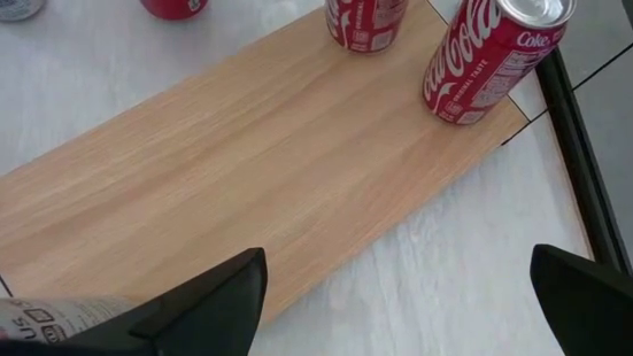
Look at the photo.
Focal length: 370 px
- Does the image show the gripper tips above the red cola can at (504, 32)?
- No.
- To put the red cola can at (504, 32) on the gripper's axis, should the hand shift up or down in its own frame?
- The gripper should go up.
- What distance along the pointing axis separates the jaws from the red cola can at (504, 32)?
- Roughly 5.8 inches.
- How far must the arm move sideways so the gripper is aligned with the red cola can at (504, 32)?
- Estimate: 3.0 inches right.
